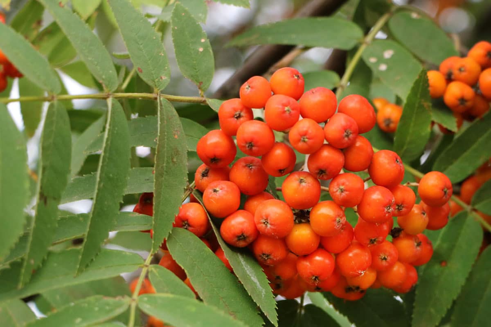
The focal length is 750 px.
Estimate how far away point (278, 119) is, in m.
0.19
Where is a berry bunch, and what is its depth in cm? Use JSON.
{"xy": [300, 214], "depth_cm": 19.9}
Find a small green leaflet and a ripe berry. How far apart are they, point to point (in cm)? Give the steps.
Small green leaflet: pixel (48, 187), depth ≈ 17.5 cm
Ripe berry: pixel (316, 266), depth ≈ 19.2 cm
Offset in the image plane ≈ 6.7 cm
Depth offset = 19.2 - 17.5 = 1.7 cm
Distance = √(offset in the image plane² + depth offset²) = √(6.7² + 1.7²) = 6.9 cm
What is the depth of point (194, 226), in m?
0.20
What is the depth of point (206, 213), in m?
0.20
